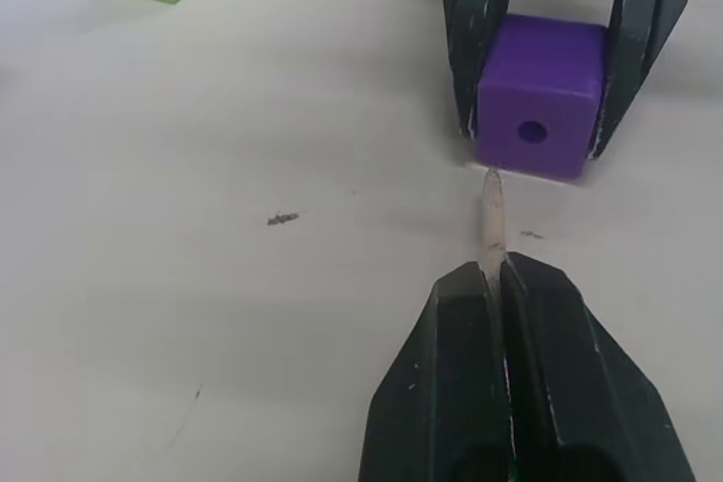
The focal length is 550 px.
> Does the purple block at (542, 84) span more than 6cm in width?
no
> Should the purple block at (542, 84) go left or right if it is to be horizontally centred in this photo?
left
